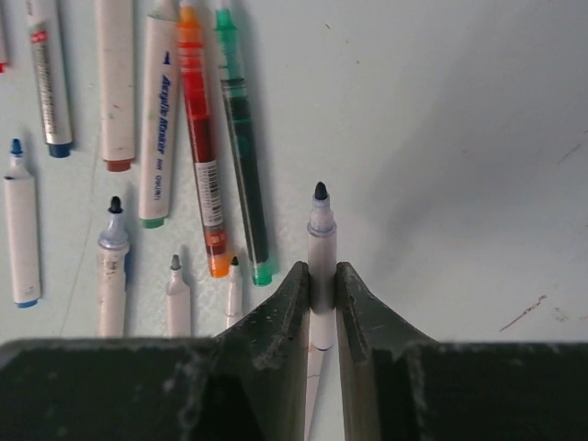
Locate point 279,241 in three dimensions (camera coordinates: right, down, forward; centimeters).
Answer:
(-0.6, 0.9, 18.2)

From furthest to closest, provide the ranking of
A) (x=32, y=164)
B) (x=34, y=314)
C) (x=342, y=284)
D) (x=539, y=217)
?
1. (x=34, y=314)
2. (x=32, y=164)
3. (x=539, y=217)
4. (x=342, y=284)

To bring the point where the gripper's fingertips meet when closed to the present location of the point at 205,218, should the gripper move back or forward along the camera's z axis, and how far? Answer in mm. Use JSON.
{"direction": "forward", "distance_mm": 31}

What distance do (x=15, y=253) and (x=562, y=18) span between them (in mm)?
276

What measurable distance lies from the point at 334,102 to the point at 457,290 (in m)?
0.094

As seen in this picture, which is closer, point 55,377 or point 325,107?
point 55,377

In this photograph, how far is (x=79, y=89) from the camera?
0.598 feet

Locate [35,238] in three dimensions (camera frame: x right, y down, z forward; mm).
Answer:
(-145, 10, 233)

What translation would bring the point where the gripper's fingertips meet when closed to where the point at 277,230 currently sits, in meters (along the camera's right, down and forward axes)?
(-0.018, -0.014, 0.031)

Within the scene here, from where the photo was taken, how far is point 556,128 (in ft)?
0.416

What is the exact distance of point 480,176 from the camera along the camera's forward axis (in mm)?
142

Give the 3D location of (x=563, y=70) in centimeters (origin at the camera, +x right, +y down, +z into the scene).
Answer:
(8.6, -4.8, 11.9)

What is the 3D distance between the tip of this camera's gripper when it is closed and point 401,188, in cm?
4.5

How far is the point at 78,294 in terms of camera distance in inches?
9.73

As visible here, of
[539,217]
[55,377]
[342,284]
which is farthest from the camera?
[539,217]

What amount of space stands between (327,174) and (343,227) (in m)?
0.024

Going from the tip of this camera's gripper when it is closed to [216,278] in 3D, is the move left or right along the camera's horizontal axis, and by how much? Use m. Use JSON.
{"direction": "left", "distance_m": 0.050}

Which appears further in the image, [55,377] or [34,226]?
[34,226]

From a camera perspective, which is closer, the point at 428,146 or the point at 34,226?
the point at 428,146

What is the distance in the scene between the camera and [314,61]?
14.4 centimetres

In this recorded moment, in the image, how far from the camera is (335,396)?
0.705 ft

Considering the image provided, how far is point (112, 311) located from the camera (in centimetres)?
22.6

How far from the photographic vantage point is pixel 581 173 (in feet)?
0.426

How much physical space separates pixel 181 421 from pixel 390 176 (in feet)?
0.439

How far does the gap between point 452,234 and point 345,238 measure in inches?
1.74

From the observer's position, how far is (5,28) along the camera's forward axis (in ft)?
0.592

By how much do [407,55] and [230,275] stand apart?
0.125m
